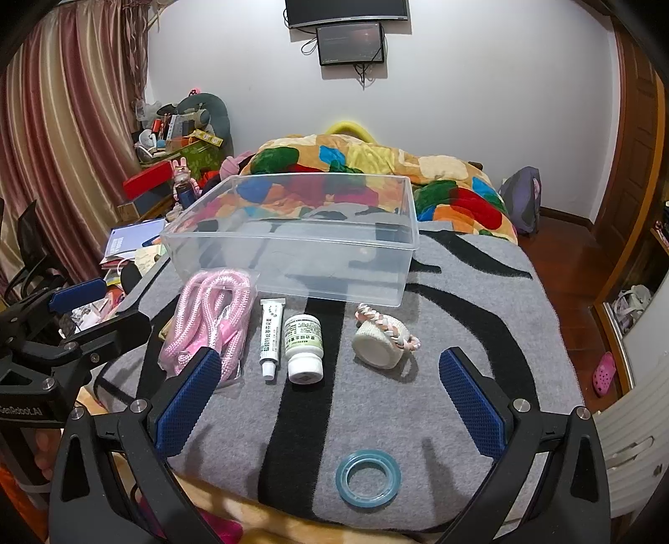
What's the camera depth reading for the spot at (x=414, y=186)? About 2.5 feet.
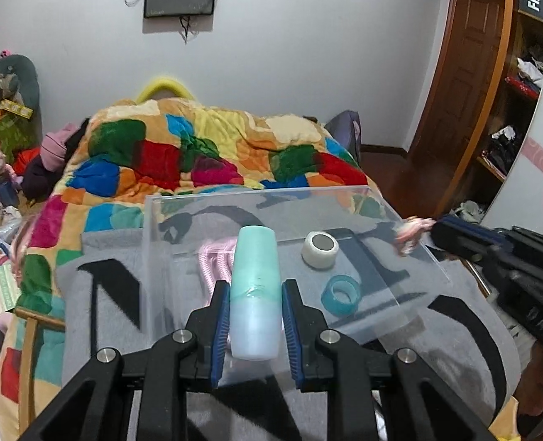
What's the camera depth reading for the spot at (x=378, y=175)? About 6.3 feet.
